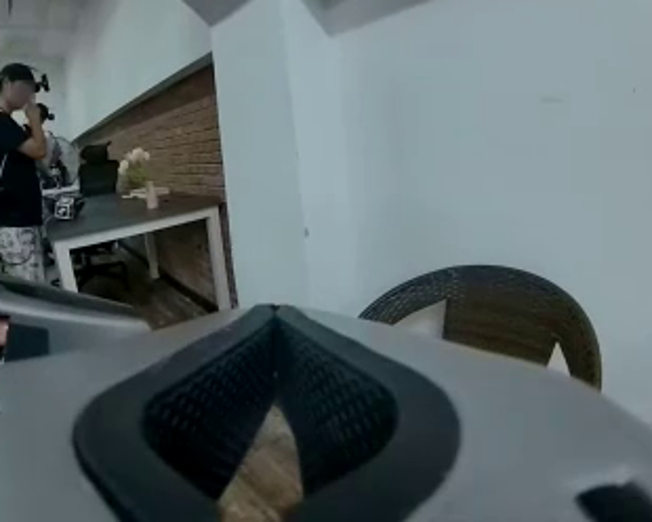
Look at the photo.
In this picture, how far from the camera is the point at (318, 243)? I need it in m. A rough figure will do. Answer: 0.94
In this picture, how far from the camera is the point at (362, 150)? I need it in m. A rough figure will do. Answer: 0.89
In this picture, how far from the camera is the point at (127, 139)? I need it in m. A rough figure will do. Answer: 2.27
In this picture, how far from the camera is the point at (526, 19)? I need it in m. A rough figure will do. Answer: 0.51
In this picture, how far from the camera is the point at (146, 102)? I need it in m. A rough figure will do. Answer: 1.83
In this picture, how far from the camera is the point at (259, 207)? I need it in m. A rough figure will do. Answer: 0.99
